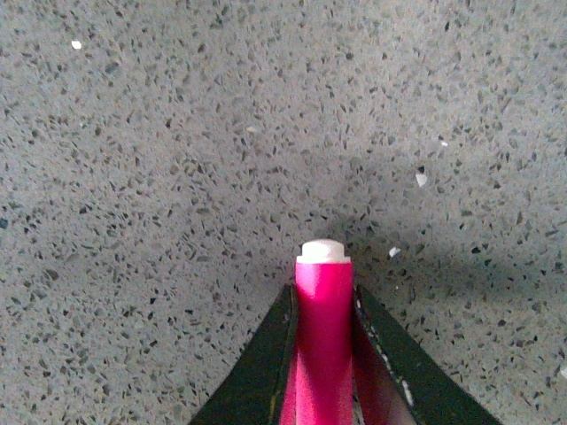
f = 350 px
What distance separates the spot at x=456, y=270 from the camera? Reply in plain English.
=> The spot at x=456, y=270 sits 10.2 centimeters from the camera.
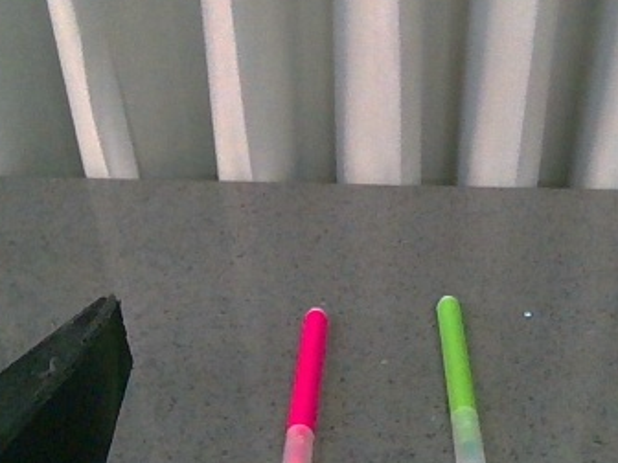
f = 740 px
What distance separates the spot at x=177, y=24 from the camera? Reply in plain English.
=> The spot at x=177, y=24 sits 62.0 centimeters from the camera.
